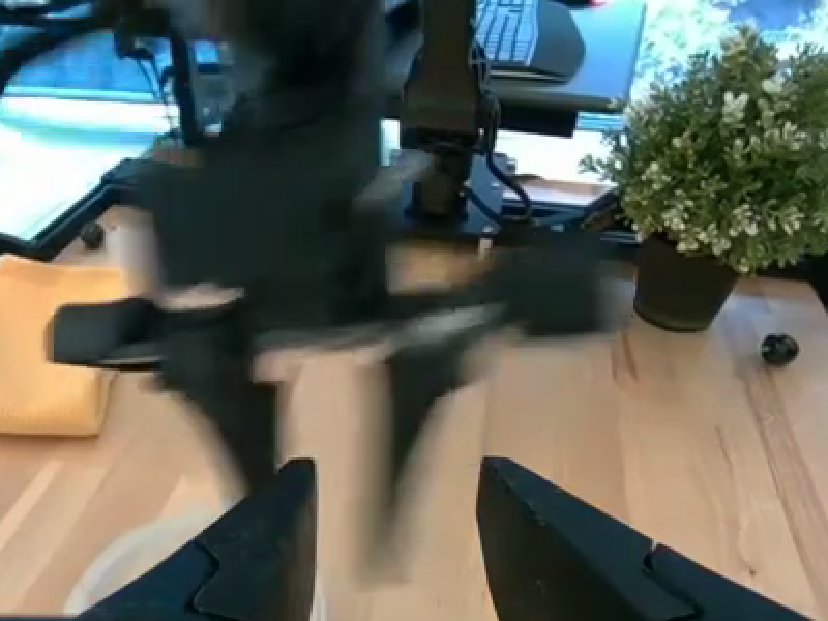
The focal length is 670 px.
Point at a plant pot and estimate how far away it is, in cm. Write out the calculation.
Position in the image: (684, 282)
Opposite edges: (638, 274), (721, 306)
Span in pixels = sqrt((721 - 638)**2 + (306 - 274)**2) = 89 px
True span ~ 6.9 cm
Depth = focal length * true span / span in pixels = 670 * 6.9 / 89 = 51.9 cm
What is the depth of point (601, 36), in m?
1.022
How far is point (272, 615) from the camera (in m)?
0.073
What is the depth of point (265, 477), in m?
0.241
